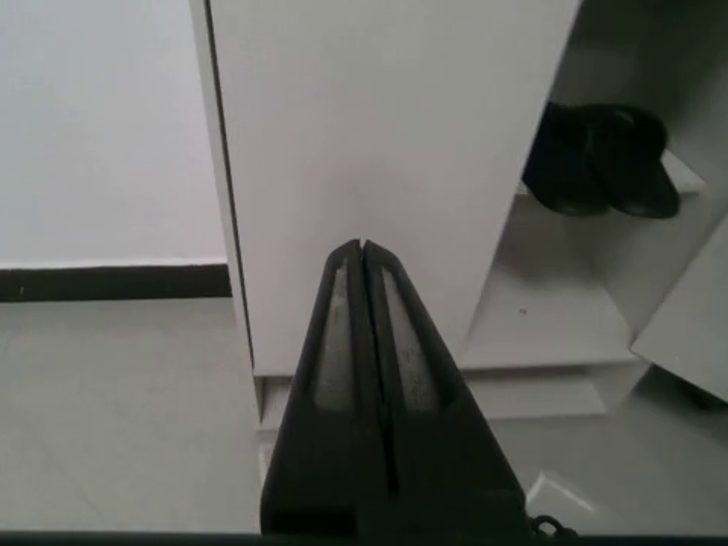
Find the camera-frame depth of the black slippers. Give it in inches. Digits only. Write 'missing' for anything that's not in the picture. 20
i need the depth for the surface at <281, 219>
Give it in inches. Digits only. 15
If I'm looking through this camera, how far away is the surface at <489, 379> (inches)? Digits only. 28
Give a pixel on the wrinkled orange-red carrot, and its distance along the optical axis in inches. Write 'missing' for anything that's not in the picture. missing
